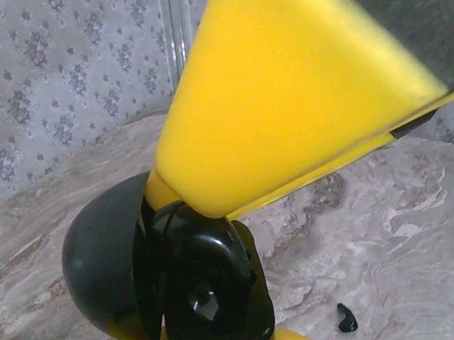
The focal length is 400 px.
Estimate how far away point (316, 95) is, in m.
0.05
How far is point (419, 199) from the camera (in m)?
0.49
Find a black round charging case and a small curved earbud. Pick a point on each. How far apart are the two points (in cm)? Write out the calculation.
Black round charging case: at (209, 302), depth ≈ 7.4 cm
Small curved earbud: at (346, 318), depth ≈ 35.4 cm
Gap in the image plane ≈ 14.4 cm
Depth gap = 35.4 − 7.4 = 28.0 cm
Straight-line distance = √(gap in the image plane² + depth gap²) = √(14.4² + 28.0²) = 31.5 cm
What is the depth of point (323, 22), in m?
0.05
